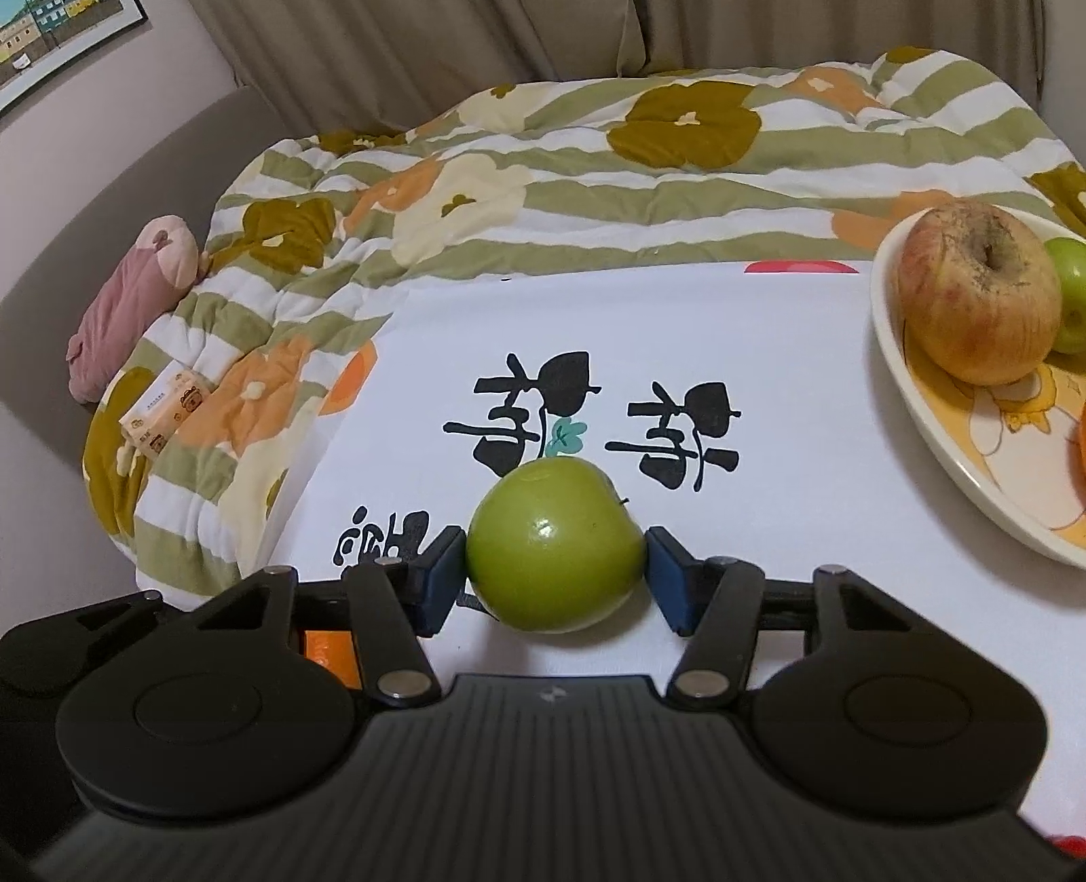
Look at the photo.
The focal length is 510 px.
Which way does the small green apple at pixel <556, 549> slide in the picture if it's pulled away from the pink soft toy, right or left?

right

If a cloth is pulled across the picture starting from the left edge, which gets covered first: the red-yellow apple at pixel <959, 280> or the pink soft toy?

the pink soft toy

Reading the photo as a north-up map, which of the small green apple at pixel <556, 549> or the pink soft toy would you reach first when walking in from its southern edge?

the small green apple

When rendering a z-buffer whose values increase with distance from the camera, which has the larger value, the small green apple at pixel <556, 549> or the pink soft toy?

the pink soft toy

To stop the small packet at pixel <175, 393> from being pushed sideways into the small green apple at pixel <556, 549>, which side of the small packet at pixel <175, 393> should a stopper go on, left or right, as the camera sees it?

right

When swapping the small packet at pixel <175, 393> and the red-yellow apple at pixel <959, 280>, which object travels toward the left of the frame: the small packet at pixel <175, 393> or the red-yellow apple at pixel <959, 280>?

the red-yellow apple

